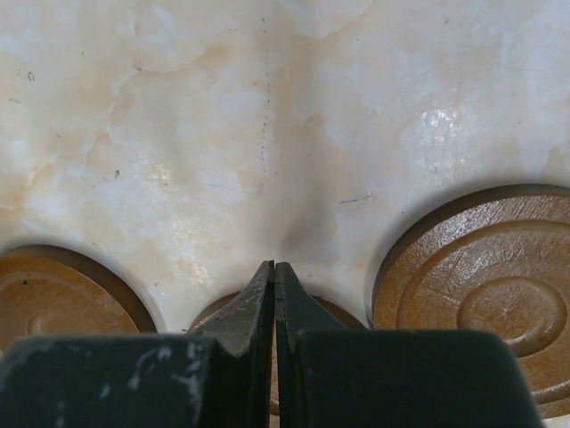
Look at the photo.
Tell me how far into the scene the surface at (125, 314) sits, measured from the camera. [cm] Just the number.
17.1

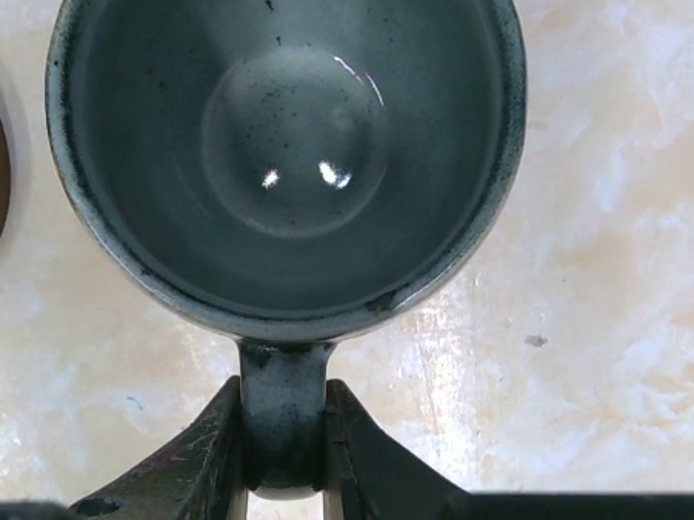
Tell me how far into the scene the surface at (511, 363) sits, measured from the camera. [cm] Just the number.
20.9

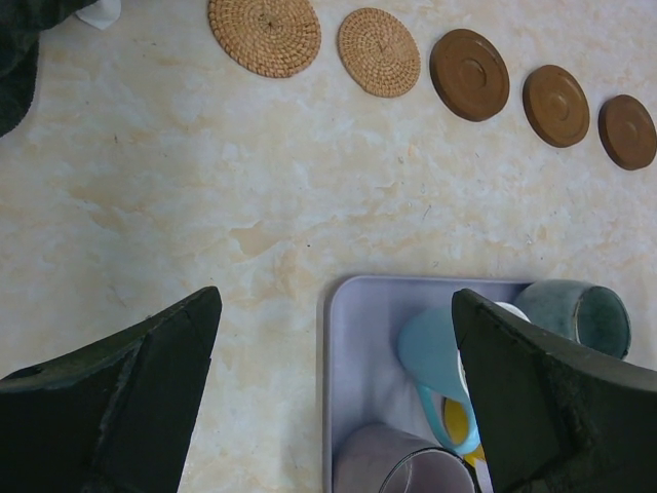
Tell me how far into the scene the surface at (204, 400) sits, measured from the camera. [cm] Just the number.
31.6

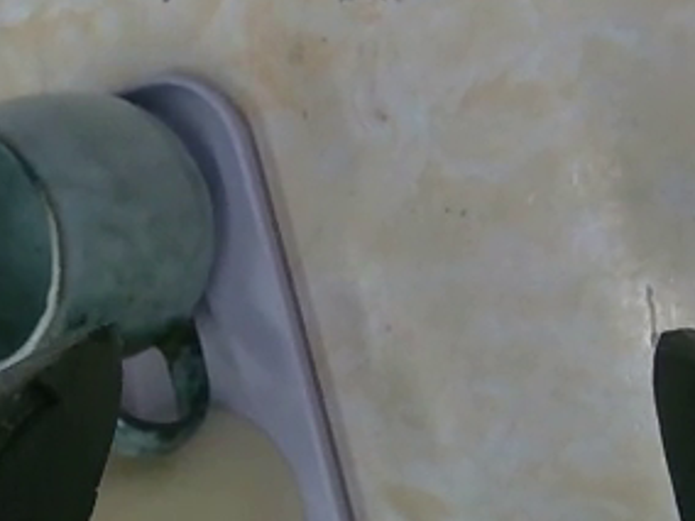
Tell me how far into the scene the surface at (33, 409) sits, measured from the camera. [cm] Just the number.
11.7

